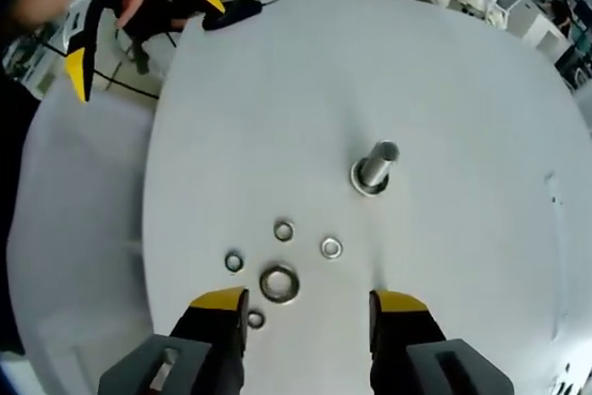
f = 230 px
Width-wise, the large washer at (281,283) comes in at 3.4 centimeters.
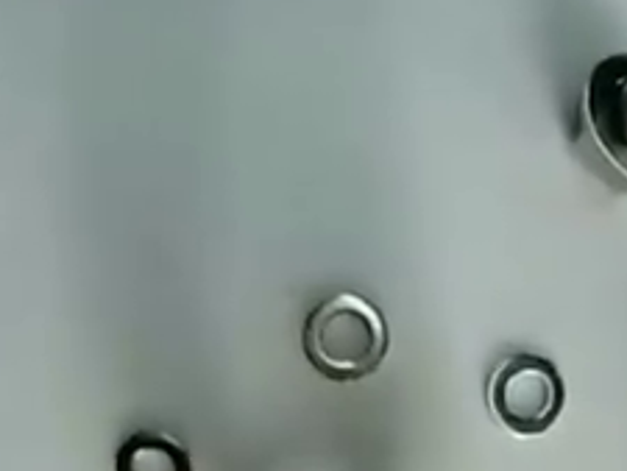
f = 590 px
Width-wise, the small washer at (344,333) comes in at 1.9 centimeters.
